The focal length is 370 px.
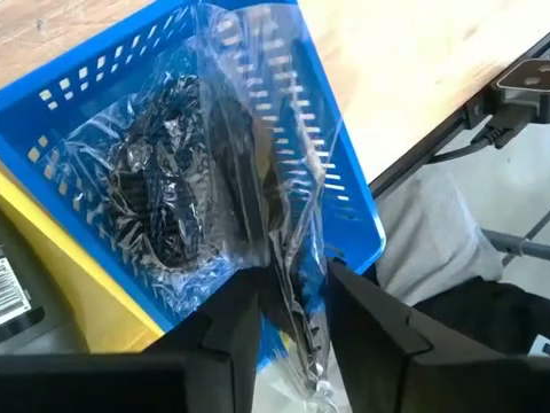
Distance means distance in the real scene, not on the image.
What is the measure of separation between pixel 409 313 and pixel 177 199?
12.5 centimetres

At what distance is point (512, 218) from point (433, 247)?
5.462 feet

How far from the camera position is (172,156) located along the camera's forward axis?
17.2 centimetres

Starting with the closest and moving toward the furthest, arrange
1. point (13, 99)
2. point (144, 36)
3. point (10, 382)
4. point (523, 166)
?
point (10, 382)
point (13, 99)
point (144, 36)
point (523, 166)

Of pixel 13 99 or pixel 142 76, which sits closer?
pixel 13 99

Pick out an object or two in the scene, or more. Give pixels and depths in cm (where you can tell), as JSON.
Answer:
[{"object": "loose clear wrap", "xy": [289, 301]}, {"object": "blue bin", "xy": [22, 103], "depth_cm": 10.3}]

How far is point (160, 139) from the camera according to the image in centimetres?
17.1

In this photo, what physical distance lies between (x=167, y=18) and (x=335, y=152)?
86 millimetres

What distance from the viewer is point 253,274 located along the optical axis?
0.097m

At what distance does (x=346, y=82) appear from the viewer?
0.216 metres

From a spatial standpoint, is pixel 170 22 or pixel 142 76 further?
pixel 142 76

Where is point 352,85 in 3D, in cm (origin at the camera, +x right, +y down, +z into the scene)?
(4.5, -7.1, 22.0)

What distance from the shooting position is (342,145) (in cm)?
16.3

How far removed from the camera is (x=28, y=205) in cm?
10.3

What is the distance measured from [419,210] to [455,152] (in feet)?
1.302

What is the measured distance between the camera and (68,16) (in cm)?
13.8

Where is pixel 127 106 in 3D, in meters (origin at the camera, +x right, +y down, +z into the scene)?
(-0.067, -0.046, 0.165)

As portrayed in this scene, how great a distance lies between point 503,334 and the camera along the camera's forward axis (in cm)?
59.5
